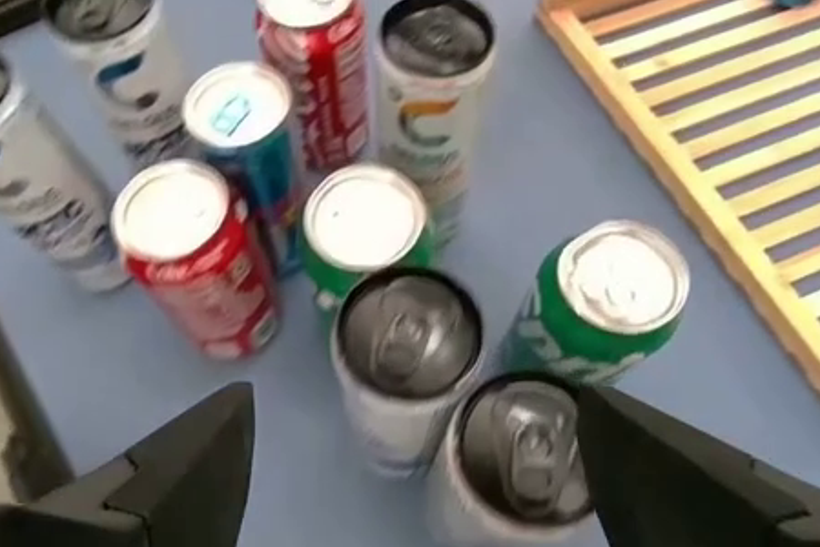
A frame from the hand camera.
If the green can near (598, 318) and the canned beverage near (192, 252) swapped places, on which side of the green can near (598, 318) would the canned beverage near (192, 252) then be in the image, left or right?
right
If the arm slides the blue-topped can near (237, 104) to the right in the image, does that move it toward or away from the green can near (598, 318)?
toward
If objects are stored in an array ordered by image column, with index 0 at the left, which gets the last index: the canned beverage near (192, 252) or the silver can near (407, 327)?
the silver can
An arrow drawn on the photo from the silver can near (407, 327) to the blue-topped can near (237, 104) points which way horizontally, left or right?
left
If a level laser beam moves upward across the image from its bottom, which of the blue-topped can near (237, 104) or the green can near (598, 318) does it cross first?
the green can
